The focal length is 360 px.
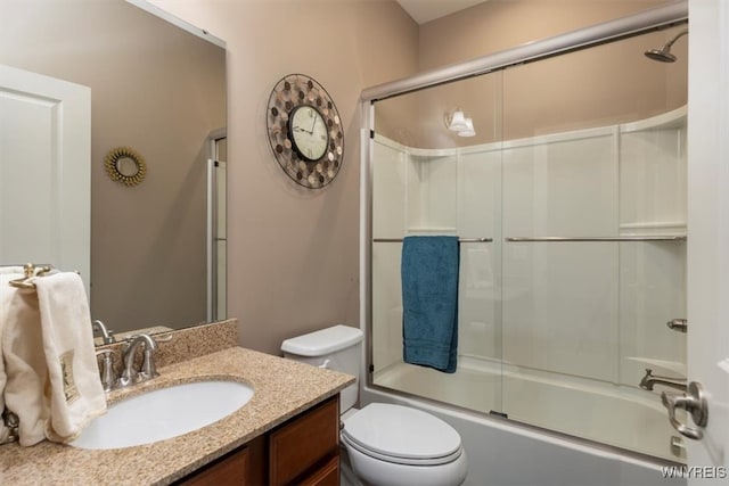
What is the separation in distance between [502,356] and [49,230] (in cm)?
222

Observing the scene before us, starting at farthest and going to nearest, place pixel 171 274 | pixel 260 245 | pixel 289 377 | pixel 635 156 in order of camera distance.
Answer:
pixel 635 156 → pixel 260 245 → pixel 171 274 → pixel 289 377

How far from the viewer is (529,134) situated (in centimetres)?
217

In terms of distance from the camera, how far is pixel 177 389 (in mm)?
1026

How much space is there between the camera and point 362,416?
1.52 meters

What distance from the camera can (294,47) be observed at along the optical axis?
1649 mm

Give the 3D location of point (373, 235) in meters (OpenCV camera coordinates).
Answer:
(0.05, -0.05, 2.15)

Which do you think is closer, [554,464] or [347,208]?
[554,464]

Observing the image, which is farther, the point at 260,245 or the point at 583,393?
the point at 583,393

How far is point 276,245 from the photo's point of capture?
1570 mm

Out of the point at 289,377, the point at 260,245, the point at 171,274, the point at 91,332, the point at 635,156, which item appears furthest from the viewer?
the point at 635,156

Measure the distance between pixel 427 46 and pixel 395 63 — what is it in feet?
1.43

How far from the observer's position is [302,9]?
168 cm

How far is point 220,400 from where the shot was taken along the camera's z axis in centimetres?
104

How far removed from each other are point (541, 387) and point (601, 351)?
1.27ft

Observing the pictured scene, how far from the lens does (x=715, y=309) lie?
22.4 inches

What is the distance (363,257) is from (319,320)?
1.61 ft

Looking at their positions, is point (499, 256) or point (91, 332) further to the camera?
point (499, 256)

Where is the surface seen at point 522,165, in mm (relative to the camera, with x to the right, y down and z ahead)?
(947, -465, 2174)

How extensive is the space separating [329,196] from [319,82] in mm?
565

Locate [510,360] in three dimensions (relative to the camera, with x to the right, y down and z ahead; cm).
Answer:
(89, 72, 221)

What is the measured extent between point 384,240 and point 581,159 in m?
1.22

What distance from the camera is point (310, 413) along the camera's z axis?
92 cm
